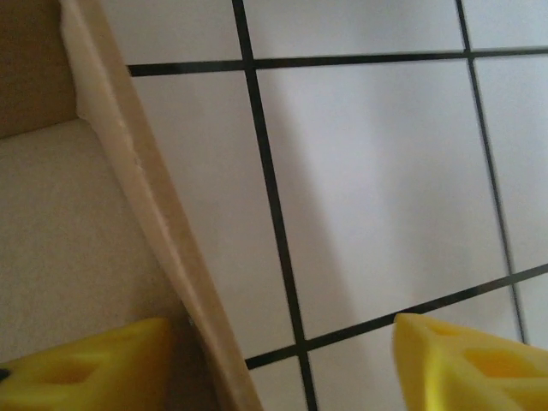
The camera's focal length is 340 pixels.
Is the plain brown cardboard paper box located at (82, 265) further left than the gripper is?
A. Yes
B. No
A.

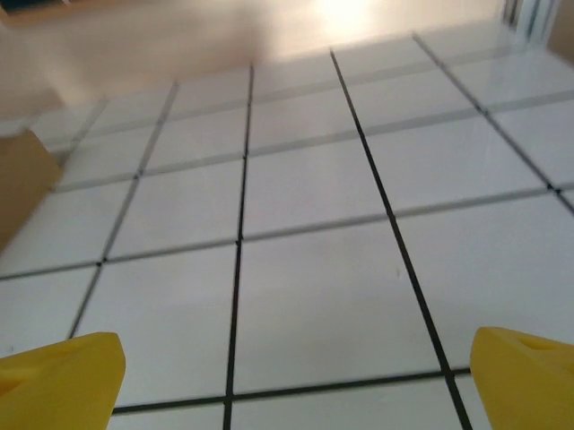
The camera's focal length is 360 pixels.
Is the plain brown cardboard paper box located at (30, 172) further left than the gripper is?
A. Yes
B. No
A.

